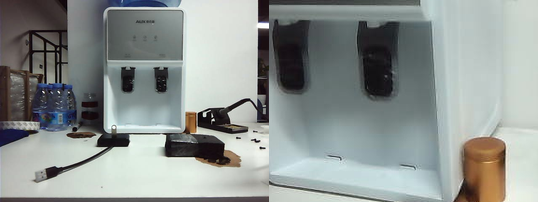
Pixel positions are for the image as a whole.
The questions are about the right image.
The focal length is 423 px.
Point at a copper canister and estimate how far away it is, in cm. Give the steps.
Pixel: (483, 170)
Opposite edges: (462, 171), (505, 171)
Apparent size = 505 - 462 = 43 px
Actual size ≈ 4.7 cm
Depth = focal length × actual size / apparent size = 423 × 4.7 / 43 = 46.2 cm
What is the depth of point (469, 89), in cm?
46.9
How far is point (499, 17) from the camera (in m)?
0.589
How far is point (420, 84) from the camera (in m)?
0.445
